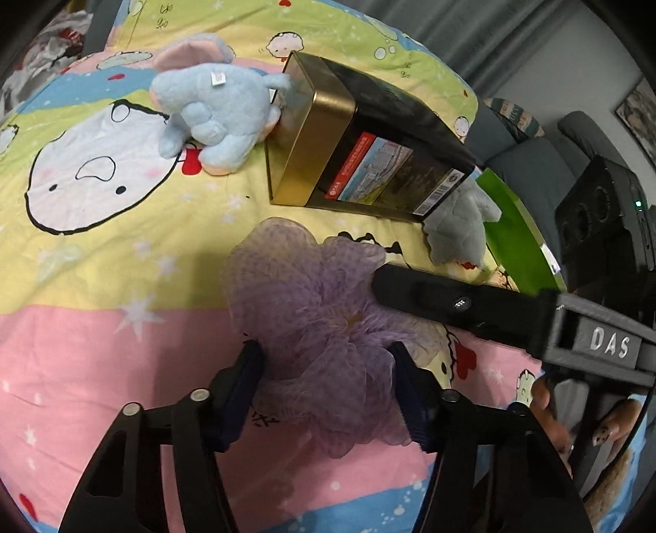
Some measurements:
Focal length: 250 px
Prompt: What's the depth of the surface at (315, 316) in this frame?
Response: about 11.0 cm

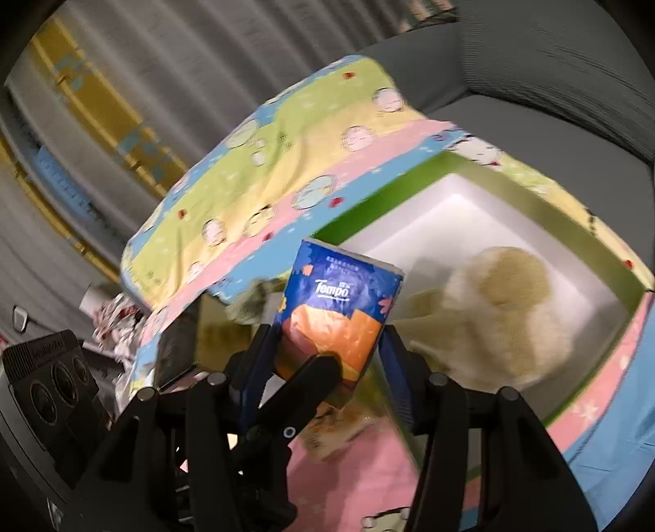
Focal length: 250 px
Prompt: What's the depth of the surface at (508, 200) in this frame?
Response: about 20.5 cm

